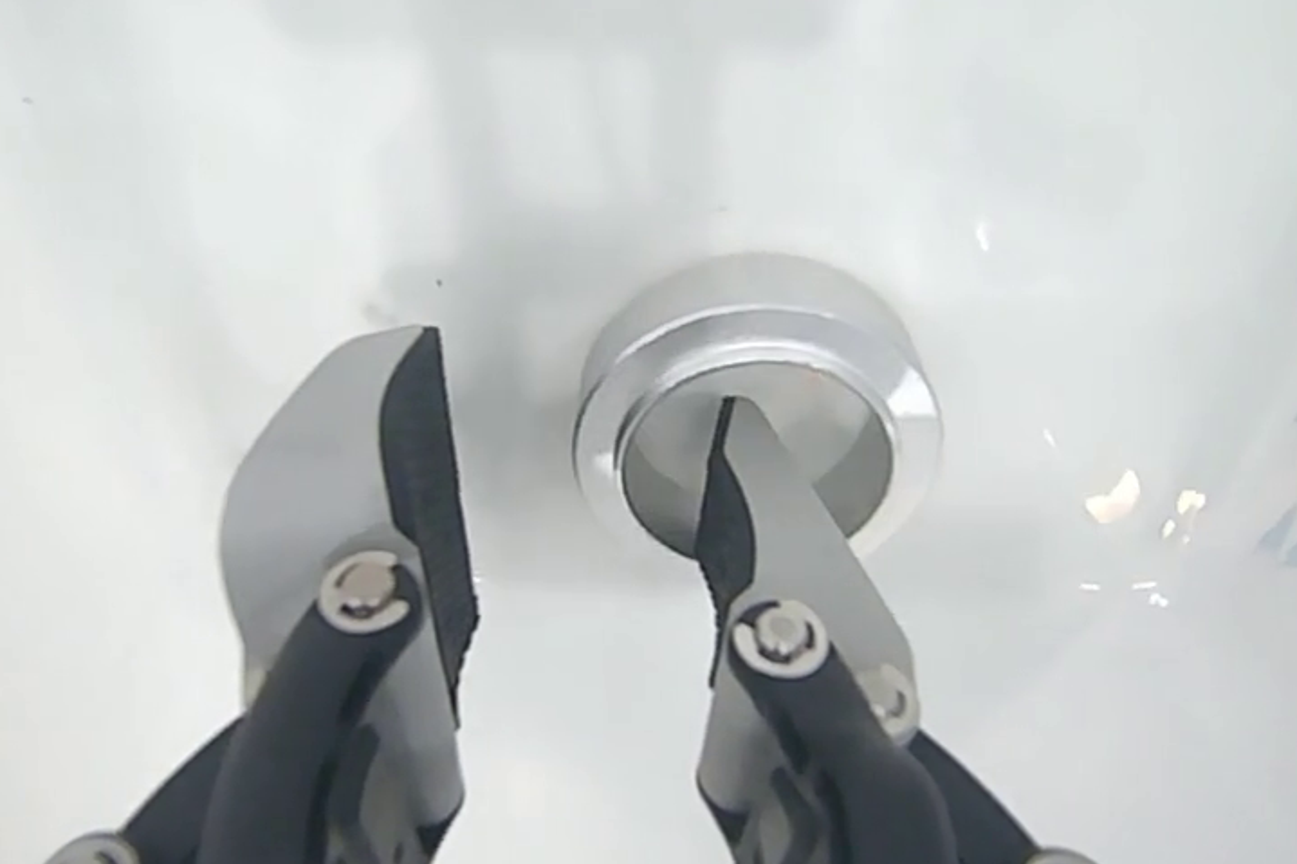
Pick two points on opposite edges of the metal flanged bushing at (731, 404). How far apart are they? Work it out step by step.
Physical size: about 4.7 cm
Opposite edges: (580, 407), (936, 400)
Apparent size = sqrt((936 - 580)^2 + (407 - 400)^2) = 356 px
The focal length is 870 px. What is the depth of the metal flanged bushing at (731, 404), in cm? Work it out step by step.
Depth = focal length * physical size / apparent size = 870 * 4.7 / 356 = 11.5 cm
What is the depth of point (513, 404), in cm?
12.8
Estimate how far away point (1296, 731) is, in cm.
15.7
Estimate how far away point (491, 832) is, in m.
0.202
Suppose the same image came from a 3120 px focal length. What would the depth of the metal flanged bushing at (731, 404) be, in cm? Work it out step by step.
Depth = focal length * physical size / apparent size = 3120 * 4.7 / 356 = 41.2 cm
